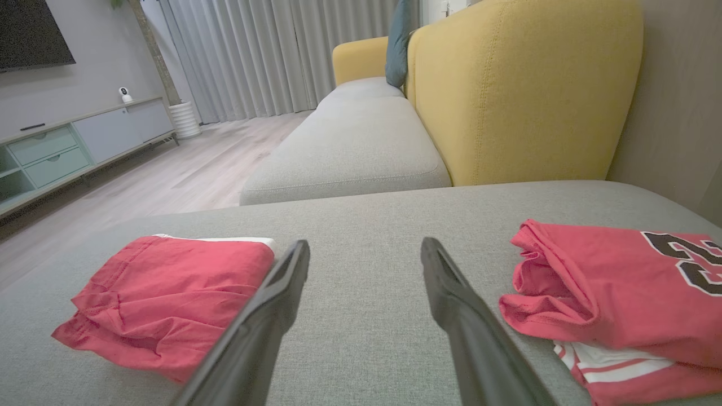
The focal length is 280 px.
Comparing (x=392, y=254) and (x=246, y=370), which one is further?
(x=392, y=254)

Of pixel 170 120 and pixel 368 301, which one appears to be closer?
pixel 368 301

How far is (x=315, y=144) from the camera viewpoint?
853 millimetres

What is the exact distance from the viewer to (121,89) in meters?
2.58

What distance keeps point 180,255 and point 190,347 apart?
0.12m

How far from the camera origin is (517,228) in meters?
0.35

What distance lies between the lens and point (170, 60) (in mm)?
3272

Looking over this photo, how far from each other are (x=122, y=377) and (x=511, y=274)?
15.68 inches

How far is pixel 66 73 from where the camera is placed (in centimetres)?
211.2

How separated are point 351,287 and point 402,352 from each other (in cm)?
8.9

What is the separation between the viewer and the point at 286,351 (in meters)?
0.25

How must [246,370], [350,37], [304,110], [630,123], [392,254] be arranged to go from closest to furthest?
1. [246,370]
2. [392,254]
3. [630,123]
4. [350,37]
5. [304,110]

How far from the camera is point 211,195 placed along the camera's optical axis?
1615 mm

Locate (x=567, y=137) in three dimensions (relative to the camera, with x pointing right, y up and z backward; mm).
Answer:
(401, 171, -532)

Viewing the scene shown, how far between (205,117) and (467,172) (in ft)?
14.04

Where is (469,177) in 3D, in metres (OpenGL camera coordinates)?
(0.245, 0.108, -0.630)

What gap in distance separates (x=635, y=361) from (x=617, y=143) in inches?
21.78

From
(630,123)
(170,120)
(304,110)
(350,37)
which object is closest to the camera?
(630,123)

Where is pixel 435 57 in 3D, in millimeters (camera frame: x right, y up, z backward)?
(234, 528, -866)

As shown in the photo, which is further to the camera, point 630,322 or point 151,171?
point 151,171

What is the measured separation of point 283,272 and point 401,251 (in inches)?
10.27

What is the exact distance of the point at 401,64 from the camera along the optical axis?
1.65m

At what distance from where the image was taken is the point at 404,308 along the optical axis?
27.1cm
